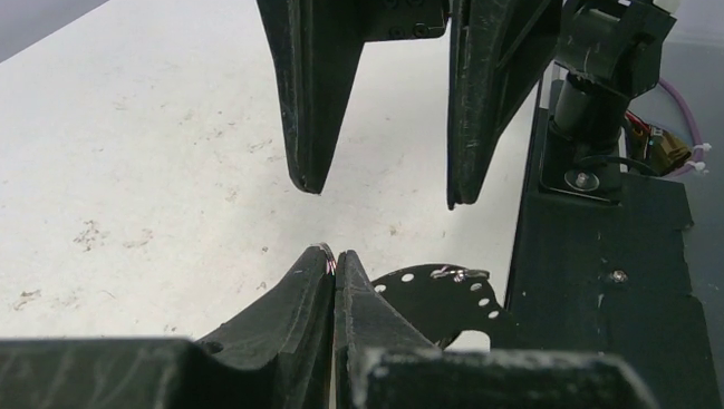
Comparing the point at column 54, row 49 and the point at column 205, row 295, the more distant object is the point at column 54, row 49.
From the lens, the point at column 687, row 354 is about 0.328 m away.
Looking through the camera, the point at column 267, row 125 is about 0.528 m away.
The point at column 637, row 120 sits 0.518 m from the camera.
